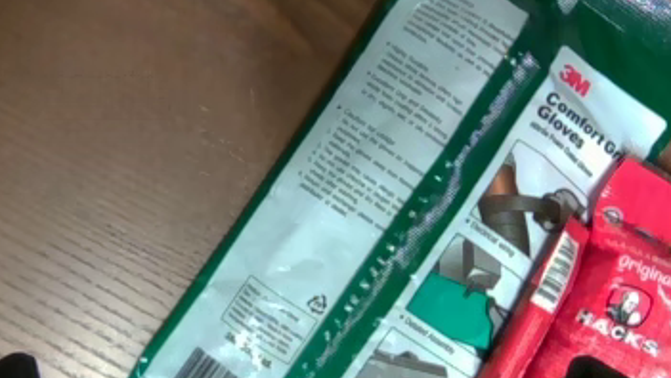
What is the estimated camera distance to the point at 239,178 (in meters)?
0.27

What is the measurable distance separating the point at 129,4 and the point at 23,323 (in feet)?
0.48

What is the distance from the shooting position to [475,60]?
26.5cm

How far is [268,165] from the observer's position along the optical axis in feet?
0.89

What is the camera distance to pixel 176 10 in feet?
0.86

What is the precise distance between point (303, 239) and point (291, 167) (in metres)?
0.03

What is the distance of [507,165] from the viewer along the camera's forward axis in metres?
0.27

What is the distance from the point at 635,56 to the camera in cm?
27.3

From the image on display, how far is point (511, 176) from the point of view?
0.27 m

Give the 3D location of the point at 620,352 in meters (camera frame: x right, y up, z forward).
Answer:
(0.116, -0.066, 0.262)

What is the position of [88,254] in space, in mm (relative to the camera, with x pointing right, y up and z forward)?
(-107, -29, 264)

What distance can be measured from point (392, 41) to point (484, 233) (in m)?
0.09

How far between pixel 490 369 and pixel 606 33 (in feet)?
0.50

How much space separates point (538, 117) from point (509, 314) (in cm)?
8.4

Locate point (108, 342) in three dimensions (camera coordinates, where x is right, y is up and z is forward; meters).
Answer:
(-0.100, -0.067, 0.267)

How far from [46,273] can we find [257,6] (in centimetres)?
14.8

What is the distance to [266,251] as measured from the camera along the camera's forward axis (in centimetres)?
25.8

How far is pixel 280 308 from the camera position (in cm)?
25.8
